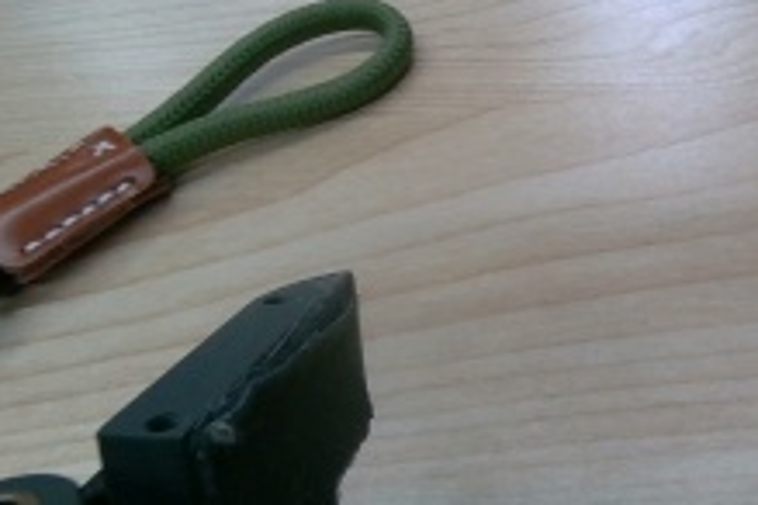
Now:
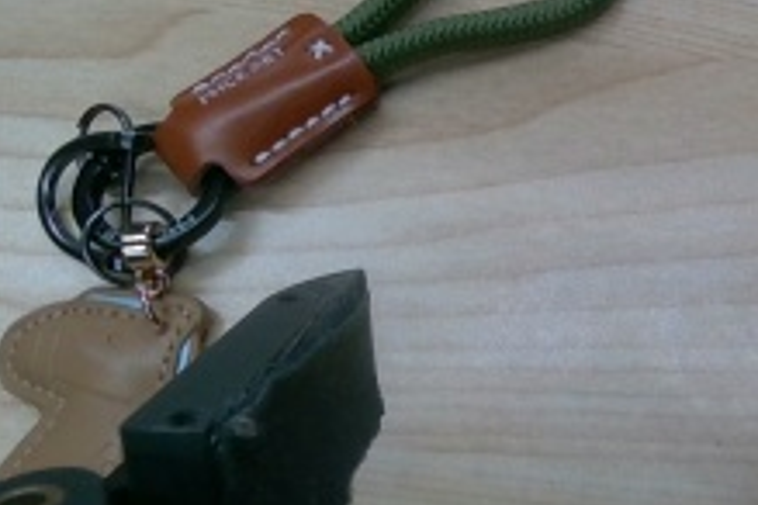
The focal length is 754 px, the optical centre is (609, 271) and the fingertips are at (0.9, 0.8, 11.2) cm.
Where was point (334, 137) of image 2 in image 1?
[116, 227]
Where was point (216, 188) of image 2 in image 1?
out of view
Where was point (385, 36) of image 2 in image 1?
[169, 131]
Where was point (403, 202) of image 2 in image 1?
[184, 274]
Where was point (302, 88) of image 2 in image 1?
[82, 180]
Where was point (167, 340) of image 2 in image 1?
out of view
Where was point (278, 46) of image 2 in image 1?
[66, 153]
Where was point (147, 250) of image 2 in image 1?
out of view
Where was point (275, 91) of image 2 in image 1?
[54, 187]
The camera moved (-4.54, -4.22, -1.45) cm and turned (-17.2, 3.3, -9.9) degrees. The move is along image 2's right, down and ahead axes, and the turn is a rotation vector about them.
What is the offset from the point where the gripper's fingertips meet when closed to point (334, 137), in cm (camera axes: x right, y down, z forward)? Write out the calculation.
Same point in image 1: (116, 227)
Lens distortion: small
With the camera's turn undone = (116, 227) rotated by (17.2, -3.3, 9.9) degrees = (43, -121)
Parallax in x = 43 - 334 = -291 px
Pixels from centre = 43 - 609 = -566 px
Depth = (focal length · move right - pixels from centre · move ahead) / parallax = (754 · (-4.54) - (-566) · (-1.45)) / (-291) = (-3423.16 - 820.7) / (-291) = -4243.86 / (-291) = 14.6 cm
Right of the camera = (x - centre x) · depth / focal length = (334 - 609) · 14.6 / 754 = -5.3 cm
Down from the camera = (y - centre y) · depth / focal length = (137 - 271) · 14.6 / 754 = -2.6 cm
Offset = (right, down, depth) - fingertips = (-5.3, -2.6, 14.6) - (0.9, 0.8, 11.2) = (-6.2, -3.4, 3.4) cm
Would the fingertips close on that exact spot? no
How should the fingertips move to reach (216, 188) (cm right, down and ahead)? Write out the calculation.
Same point in image 1: out of view, so can't triangulate
Depth ≈ 13.5 cm
Right of the camera = (x - centre x) · depth / focal length = (216 - 609) · 13.5 / 754 = -7.0 cm
Down from the camera = (y - centre y) · depth / focal length = (188 - 271) · 13.5 / 754 = -1.5 cm
Offset = (right, down, depth) - fingertips = (-7.0, -1.5, 13.5) - (0.9, 0.8, 11.2) = (-7.9, -2.3, 2.3) cm
Would the fingertips close on that exact spot? no
